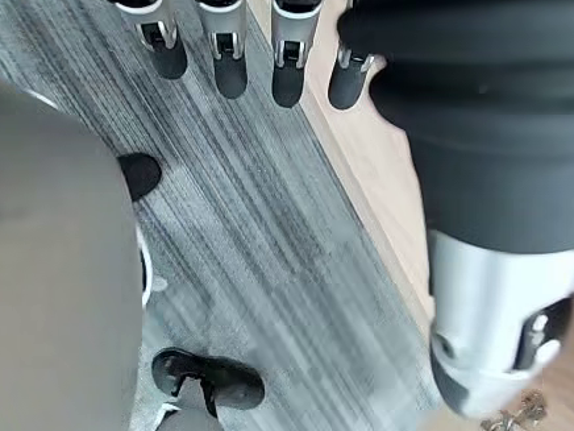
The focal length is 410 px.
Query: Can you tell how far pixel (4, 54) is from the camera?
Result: It's about 0.510 m away.
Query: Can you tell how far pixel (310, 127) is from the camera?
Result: It's about 0.667 m away.
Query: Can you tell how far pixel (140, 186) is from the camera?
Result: It's about 0.570 m away.
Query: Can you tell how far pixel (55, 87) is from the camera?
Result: It's about 0.537 m away.
